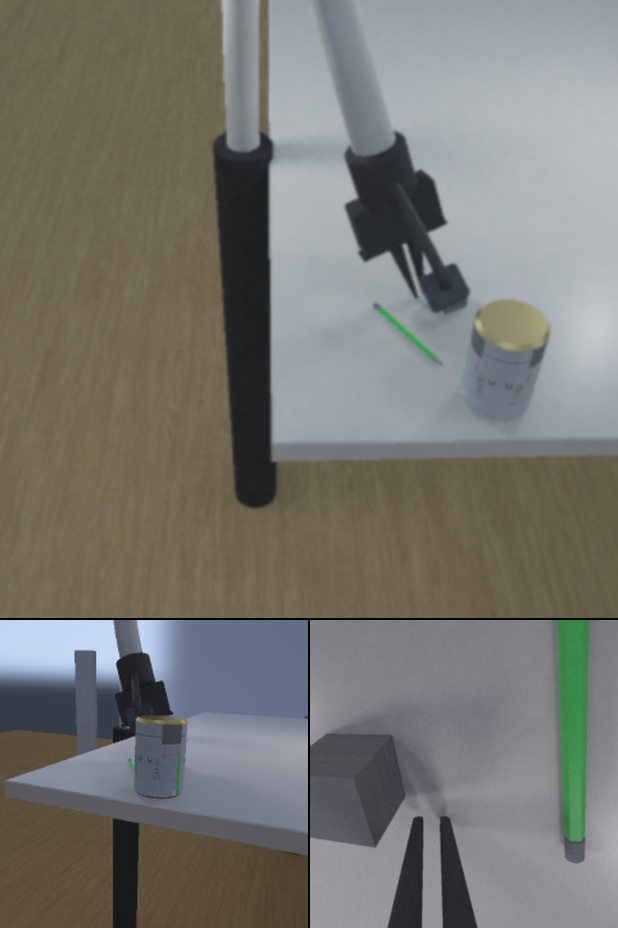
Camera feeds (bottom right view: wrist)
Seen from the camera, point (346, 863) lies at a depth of 6.4 inches.
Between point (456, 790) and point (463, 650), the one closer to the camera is point (463, 650).
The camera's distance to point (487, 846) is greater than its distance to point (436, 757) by 0.8 inches.
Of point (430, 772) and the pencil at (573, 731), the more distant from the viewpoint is point (430, 772).
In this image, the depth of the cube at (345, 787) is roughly 3.4 inches.
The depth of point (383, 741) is 4.0 inches.
